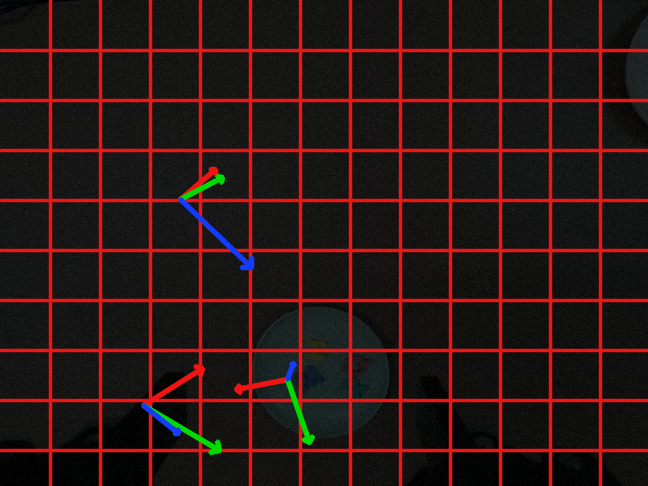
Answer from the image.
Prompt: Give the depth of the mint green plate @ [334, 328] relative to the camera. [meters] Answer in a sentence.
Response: That's 0.578 m.

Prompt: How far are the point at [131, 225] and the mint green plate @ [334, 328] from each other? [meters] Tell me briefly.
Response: Around 0.343 m.

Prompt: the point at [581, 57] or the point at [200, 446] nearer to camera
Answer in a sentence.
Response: That's the point at [581, 57].

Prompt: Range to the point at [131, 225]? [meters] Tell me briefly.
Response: Approximately 0.589 m.

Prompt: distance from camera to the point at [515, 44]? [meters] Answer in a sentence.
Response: That's 0.524 m.

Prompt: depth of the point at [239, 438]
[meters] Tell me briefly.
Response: 0.614 m or so.

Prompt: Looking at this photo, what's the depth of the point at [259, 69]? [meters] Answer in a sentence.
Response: It's about 0.551 m away.

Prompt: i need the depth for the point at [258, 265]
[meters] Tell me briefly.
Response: About 0.582 m.

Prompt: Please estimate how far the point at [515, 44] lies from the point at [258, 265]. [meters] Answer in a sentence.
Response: That's roughly 0.470 m.

